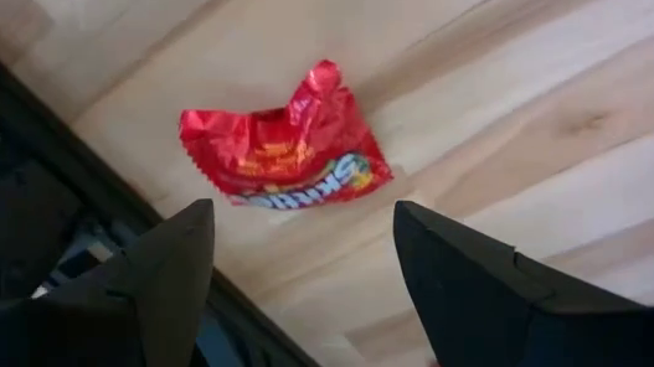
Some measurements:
tool tip to the red candy located at [285, 151] along axis (cm): 5
